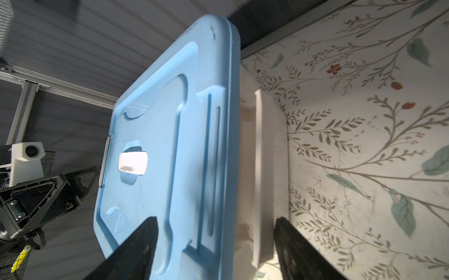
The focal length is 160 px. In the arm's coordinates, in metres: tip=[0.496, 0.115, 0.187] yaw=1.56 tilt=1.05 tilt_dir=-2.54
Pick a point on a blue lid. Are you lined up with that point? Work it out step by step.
Blue lid: at (175, 120)
Spot straight below the gripper: (214, 225)
Gap right in the picture ~ -0.040 m
Gap up in the picture ~ 0.075 m
Picture right, in the arm's axes = (cos(yaw), sin(yaw)) = (cos(1.56), sin(1.56)) = (0.011, 1.000)
Picture up, in the arm's axes = (-sin(yaw), cos(yaw)) = (-1.000, 0.011)
Move = gap right * picture right + gap up * picture up = -0.040 * (0.011, 1.000) + 0.075 * (-1.000, 0.011) = (-0.075, -0.039) m
Target = tip + move = (0.496, 0.115) + (-0.075, -0.039) = (0.421, 0.076) m
Length of the move = sqrt((-0.075)**2 + (-0.039)**2) = 0.085 m
Lined up (within 0.02 m)? 0.085 >= 0.02, so no
